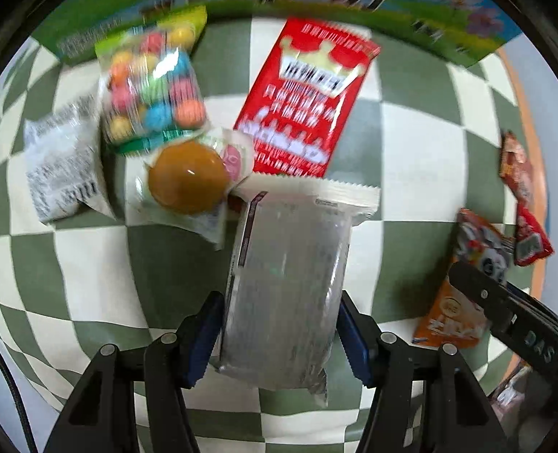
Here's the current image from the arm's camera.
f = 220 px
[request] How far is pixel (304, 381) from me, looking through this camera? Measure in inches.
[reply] 2.9 inches
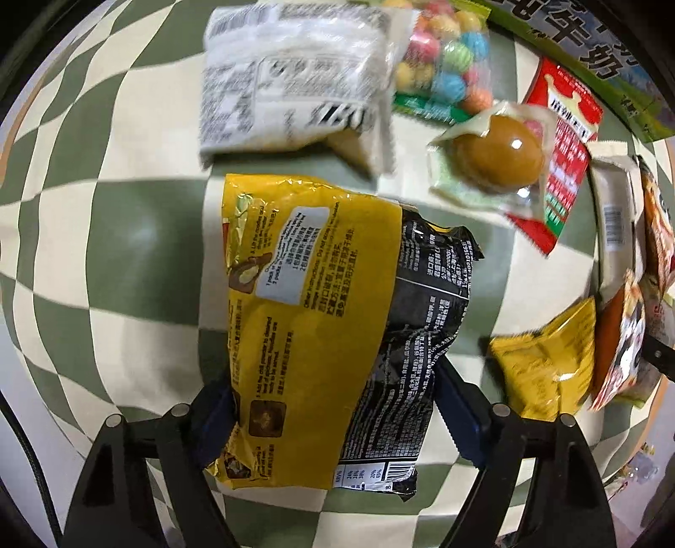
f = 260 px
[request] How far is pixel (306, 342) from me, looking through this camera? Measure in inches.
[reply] 3.0 inches
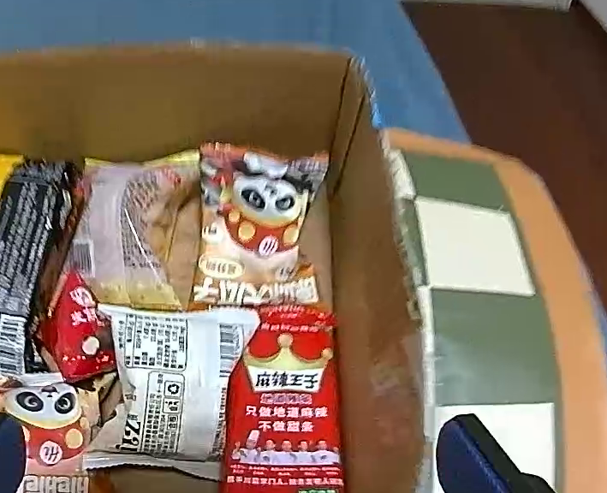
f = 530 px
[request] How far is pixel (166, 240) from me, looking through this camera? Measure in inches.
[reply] 12.6 inches
